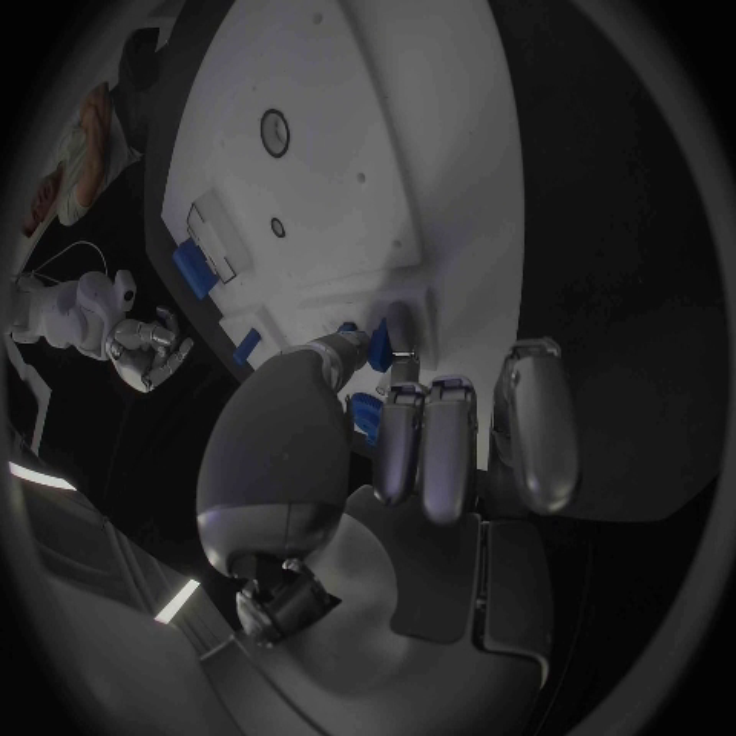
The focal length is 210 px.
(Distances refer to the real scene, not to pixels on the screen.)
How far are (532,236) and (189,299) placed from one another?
21.67 inches

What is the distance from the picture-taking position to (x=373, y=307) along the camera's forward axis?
0.431ft

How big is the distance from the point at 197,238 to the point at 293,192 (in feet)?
0.503

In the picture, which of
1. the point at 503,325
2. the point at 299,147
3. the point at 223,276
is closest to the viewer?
the point at 299,147

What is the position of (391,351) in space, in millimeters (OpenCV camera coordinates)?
(13, -9, 130)

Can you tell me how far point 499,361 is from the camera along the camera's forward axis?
0.121 meters

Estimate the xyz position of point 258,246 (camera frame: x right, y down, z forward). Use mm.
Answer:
(-95, -84, 149)

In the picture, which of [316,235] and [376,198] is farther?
[316,235]

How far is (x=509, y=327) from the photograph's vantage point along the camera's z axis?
0.103 m

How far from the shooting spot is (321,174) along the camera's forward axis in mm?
85

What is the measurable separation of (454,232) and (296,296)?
13.6 centimetres

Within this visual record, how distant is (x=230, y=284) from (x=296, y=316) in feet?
0.347

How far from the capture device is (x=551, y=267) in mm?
74

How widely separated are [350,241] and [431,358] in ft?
0.257

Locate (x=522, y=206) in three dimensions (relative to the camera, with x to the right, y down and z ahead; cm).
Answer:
(6.4, -5.6, 6.4)

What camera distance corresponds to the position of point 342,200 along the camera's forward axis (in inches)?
3.56

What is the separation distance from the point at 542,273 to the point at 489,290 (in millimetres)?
29

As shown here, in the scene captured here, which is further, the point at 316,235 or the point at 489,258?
the point at 316,235

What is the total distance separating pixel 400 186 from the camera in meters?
0.076

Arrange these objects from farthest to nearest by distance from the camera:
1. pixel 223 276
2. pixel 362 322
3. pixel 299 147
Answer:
1. pixel 223 276
2. pixel 362 322
3. pixel 299 147

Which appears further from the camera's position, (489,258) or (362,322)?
(362,322)

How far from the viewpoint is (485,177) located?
0.210 ft

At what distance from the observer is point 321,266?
12.6 cm
